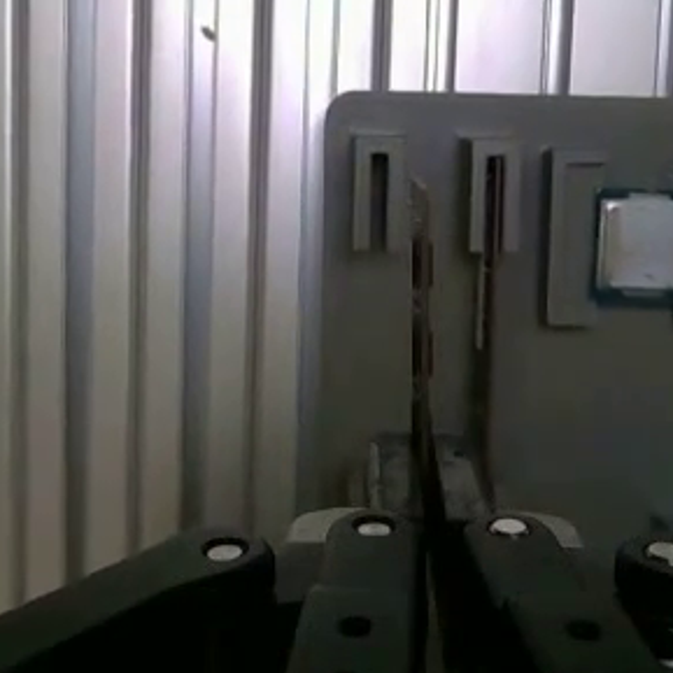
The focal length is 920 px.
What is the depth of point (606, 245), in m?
0.295
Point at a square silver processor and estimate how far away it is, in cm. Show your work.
Position in the image: (648, 229)
Edge pixels: (644, 295), (649, 193)
Apparent size = sqrt((649 - 644)^2 + (295 - 193)^2) = 102 px
Real size ≈ 3.3 cm
Distance = focal length * real size / apparent size = 920 * 3.3 / 102 = 29.8 cm
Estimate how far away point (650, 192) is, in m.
0.297
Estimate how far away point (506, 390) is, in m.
0.310
